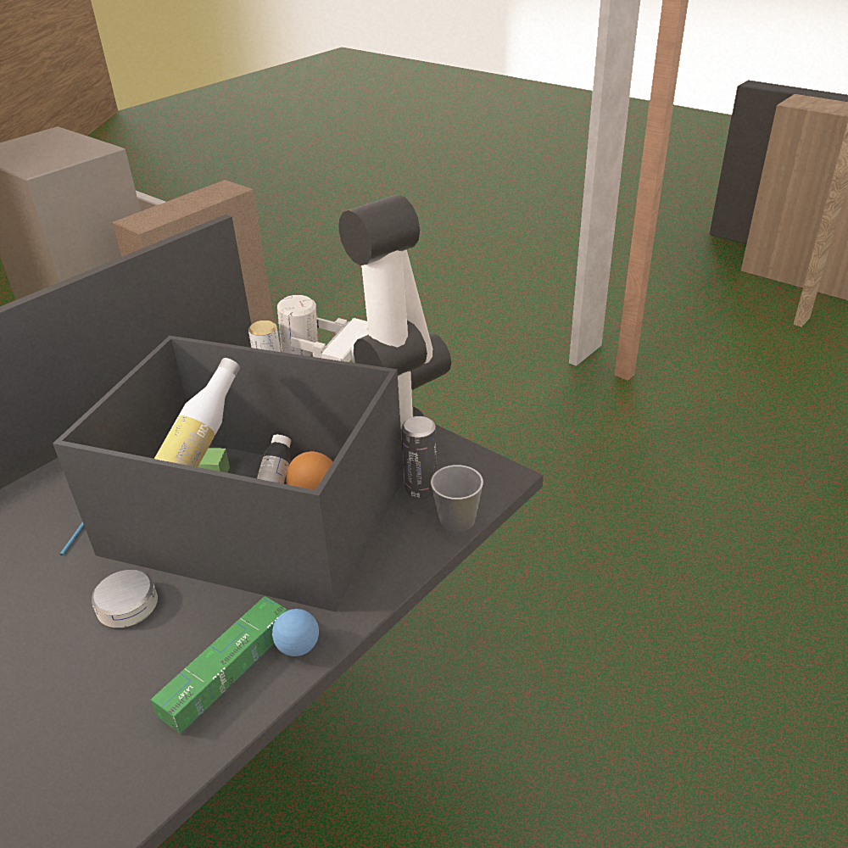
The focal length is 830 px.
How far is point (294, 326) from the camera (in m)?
1.576
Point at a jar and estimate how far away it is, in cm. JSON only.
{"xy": [297, 322], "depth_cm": 157.0}
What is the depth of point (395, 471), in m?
1.341
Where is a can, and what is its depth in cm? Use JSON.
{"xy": [419, 455], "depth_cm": 129.4}
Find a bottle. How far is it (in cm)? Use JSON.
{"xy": [276, 460], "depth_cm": 130.7}
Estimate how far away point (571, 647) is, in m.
1.918
